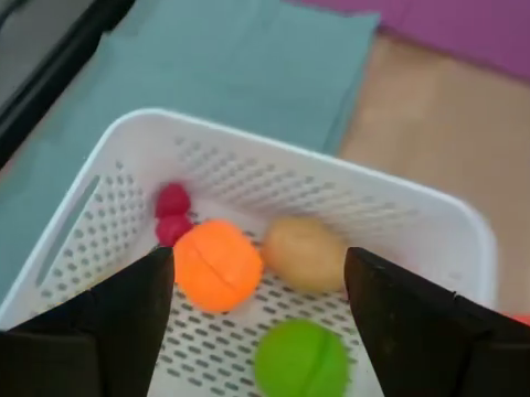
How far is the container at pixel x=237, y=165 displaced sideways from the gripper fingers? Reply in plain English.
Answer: With respect to the gripper tips, the lateral displacement of the container at pixel x=237, y=165 is 0.2 inches to the left.
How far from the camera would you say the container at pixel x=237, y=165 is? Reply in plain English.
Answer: The z-distance from the camera to the container at pixel x=237, y=165 is 8.2 inches.
